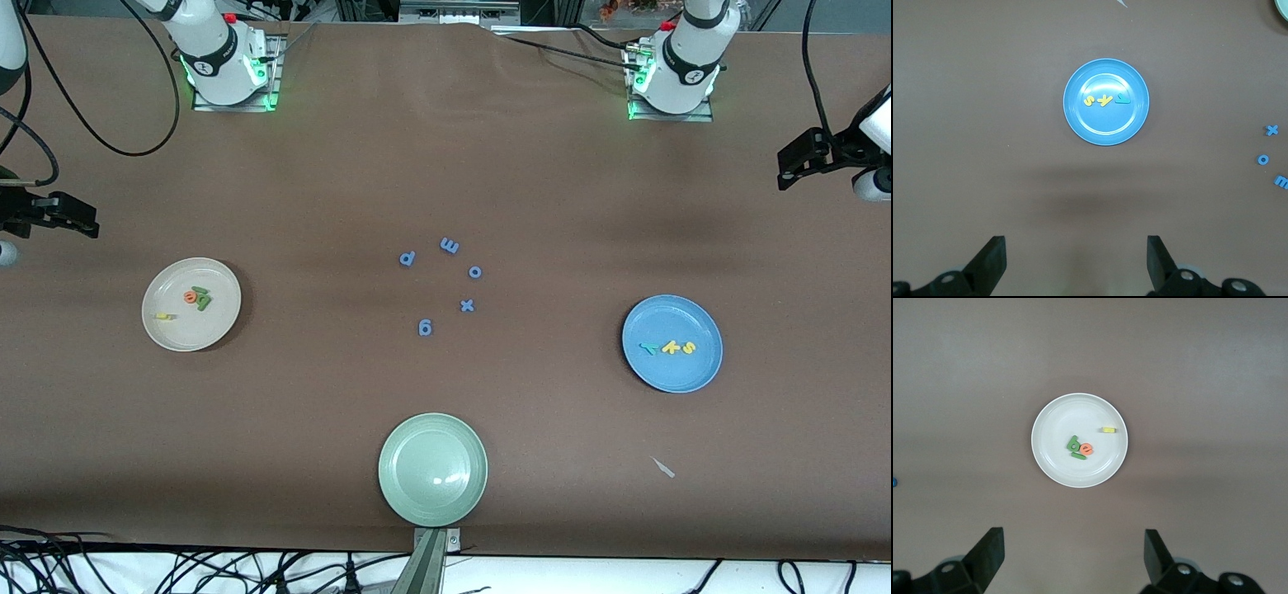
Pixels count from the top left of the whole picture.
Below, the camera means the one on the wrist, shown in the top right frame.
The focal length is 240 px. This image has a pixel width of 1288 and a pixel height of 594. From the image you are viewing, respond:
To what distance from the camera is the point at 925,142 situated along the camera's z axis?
0.598 metres

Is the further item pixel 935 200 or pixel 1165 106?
pixel 935 200

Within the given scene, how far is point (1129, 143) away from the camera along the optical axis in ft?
1.931

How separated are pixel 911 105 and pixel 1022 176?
320 mm

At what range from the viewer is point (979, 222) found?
63.2cm

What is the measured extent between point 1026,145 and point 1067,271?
1.186ft

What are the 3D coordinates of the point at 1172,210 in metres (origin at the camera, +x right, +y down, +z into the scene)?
(0.206, 0.155, 0.616)

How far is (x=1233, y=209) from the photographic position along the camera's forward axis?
613mm

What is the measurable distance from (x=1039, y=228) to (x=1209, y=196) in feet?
1.470

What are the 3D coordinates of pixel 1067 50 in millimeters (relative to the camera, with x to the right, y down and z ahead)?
(-57, -233, 555)

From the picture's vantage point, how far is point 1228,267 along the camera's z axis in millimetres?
641

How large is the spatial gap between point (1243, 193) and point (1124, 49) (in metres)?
0.466

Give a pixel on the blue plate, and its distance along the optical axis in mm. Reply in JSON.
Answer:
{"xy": [1106, 136], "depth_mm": 573}

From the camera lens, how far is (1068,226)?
0.629 meters

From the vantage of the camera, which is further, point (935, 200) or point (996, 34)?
point (935, 200)

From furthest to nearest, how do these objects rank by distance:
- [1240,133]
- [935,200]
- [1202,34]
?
[935,200]
[1240,133]
[1202,34]

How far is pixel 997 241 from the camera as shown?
0.140 meters

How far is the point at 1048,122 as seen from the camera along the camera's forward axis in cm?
58.4
